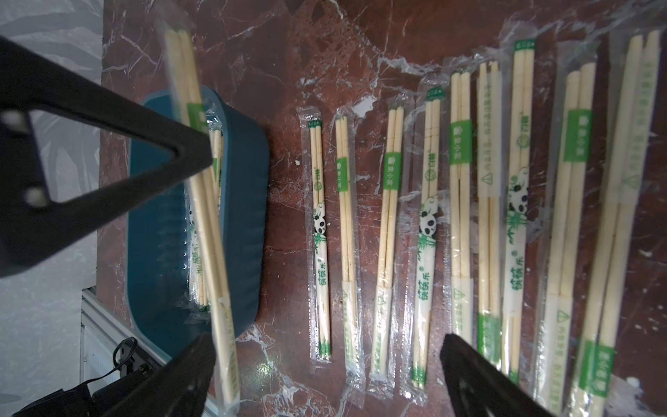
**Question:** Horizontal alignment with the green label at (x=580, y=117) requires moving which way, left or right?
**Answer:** right

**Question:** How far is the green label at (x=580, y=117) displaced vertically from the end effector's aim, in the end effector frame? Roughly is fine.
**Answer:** up: 7 cm

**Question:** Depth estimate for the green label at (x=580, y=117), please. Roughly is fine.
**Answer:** 13 cm

